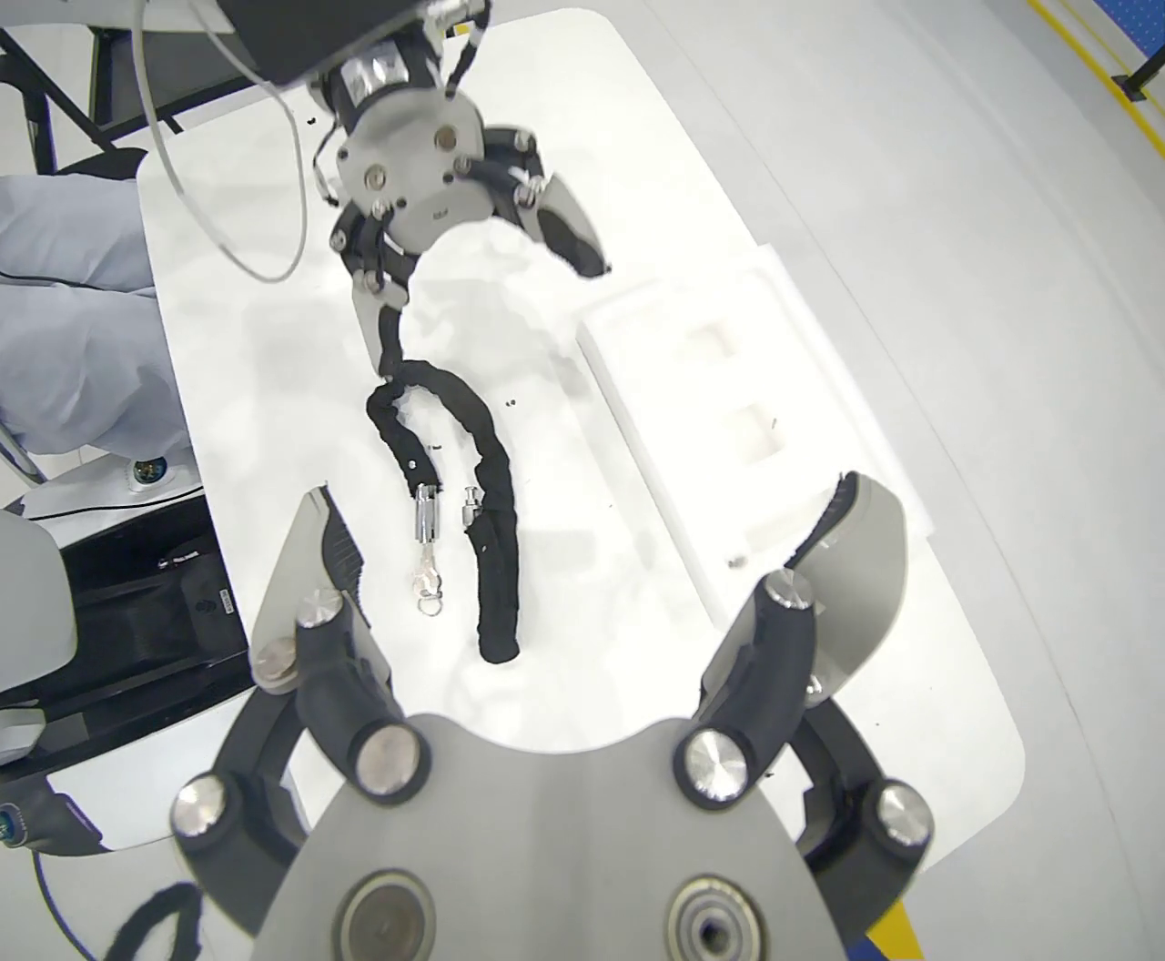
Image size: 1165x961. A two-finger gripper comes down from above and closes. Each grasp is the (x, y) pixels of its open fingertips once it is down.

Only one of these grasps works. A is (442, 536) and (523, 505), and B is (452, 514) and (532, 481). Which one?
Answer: B

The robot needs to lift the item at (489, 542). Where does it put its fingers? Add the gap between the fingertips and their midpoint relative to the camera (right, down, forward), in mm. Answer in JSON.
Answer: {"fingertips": [[462, 499], [524, 467]], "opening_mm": 63, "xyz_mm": [-72, 15, 394]}

